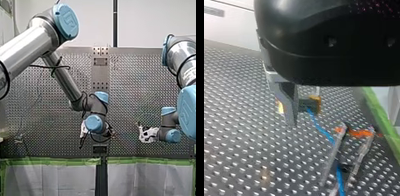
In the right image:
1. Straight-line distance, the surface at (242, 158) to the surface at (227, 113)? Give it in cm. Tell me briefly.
Measured in 3D, the distance from the surface at (242, 158) to the surface at (227, 113) is 11.9 cm.
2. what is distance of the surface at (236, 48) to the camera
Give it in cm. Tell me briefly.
The camera is separated from the surface at (236, 48) by 79.1 cm.
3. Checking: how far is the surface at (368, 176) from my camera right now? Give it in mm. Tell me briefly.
Looking through the camera, the surface at (368, 176) is about 414 mm away.
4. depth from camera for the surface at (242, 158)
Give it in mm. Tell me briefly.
The camera is separated from the surface at (242, 158) by 387 mm.
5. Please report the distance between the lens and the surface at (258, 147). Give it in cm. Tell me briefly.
Relative to the camera, the surface at (258, 147) sits at a depth of 42.1 cm.
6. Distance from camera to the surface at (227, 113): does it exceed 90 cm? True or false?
False.
